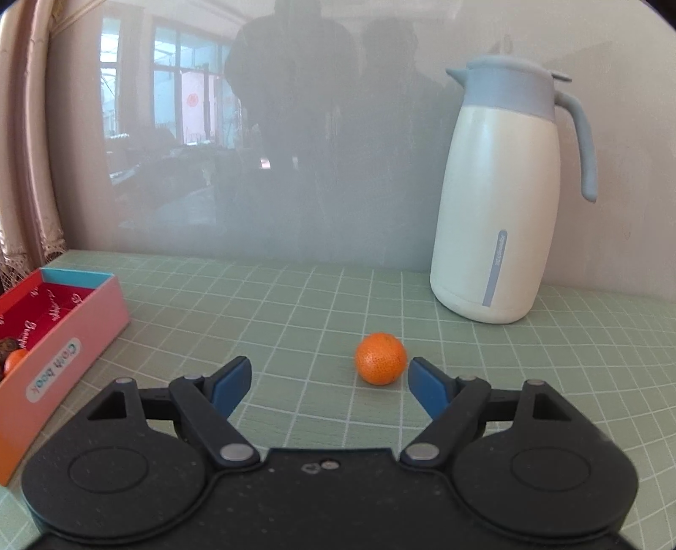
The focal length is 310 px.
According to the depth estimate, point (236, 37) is thirty-two centimetres from the camera.
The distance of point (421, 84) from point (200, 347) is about thirty-eight centimetres.
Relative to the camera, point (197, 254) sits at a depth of forty-nine centimetres.
